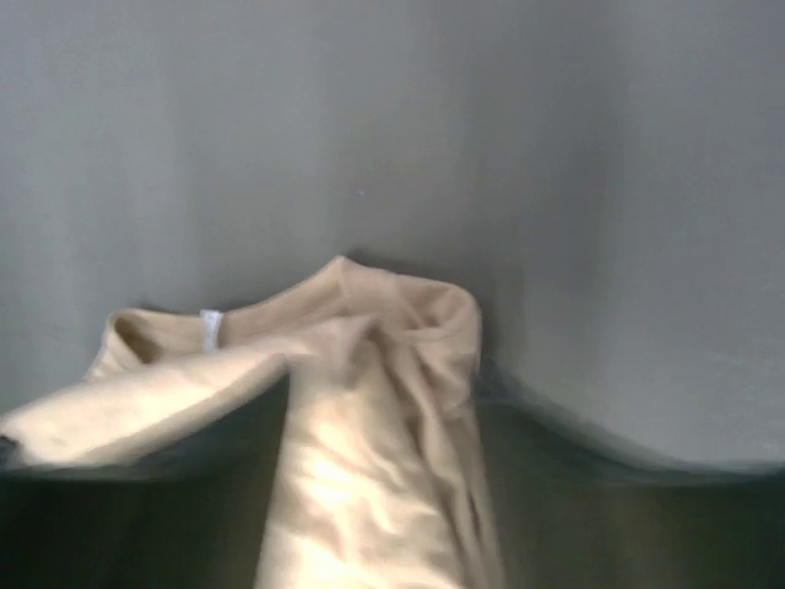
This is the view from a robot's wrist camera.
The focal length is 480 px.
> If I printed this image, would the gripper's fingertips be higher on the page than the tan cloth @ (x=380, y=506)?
Yep.
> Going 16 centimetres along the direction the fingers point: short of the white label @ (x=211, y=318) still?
Nope
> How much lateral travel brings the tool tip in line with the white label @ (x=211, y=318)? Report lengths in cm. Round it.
9 centimetres to the left or so.
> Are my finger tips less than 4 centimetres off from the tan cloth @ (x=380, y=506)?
Nope
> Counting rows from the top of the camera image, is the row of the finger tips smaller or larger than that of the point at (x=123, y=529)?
The row number is smaller for the finger tips.
